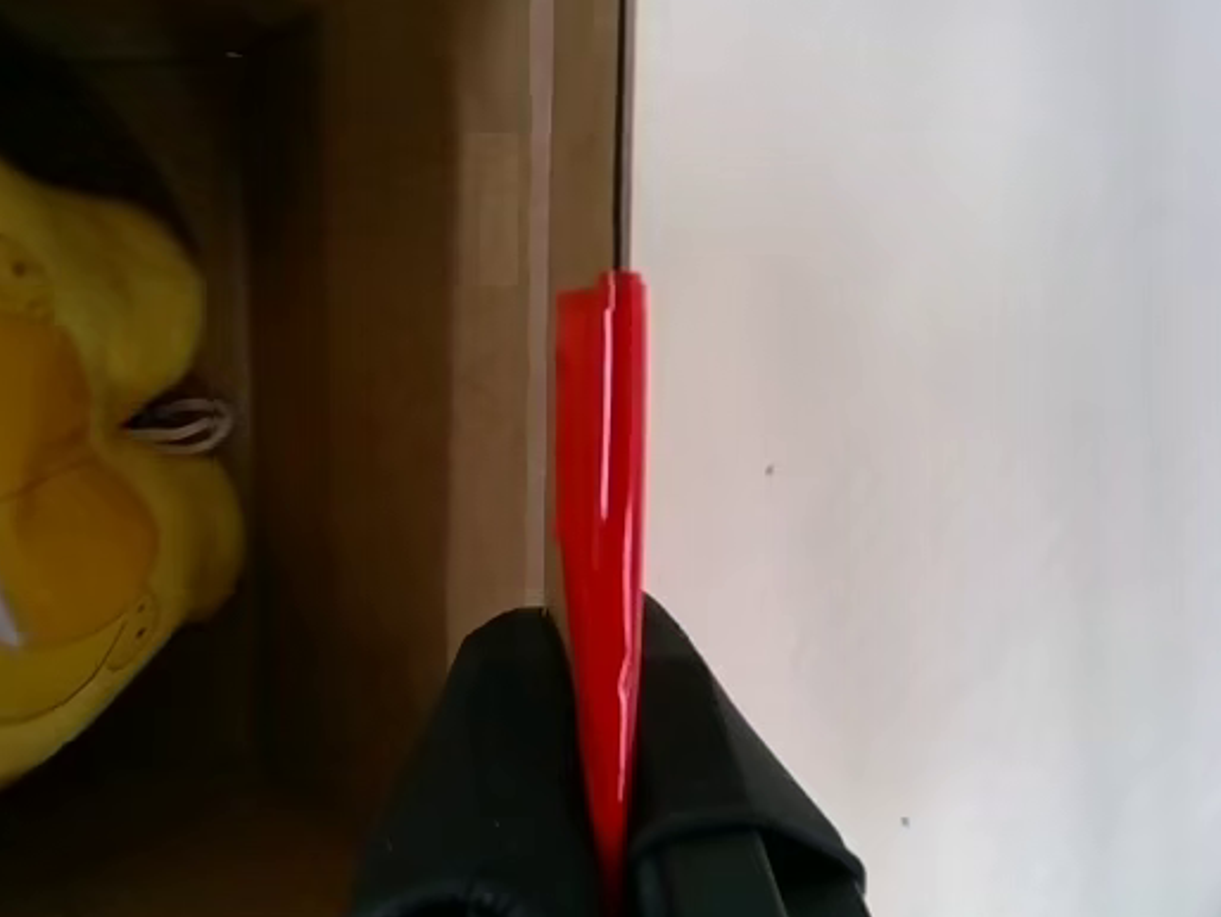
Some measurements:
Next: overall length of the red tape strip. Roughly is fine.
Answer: Around 4 cm.
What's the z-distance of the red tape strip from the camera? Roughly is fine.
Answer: Around 7 cm.
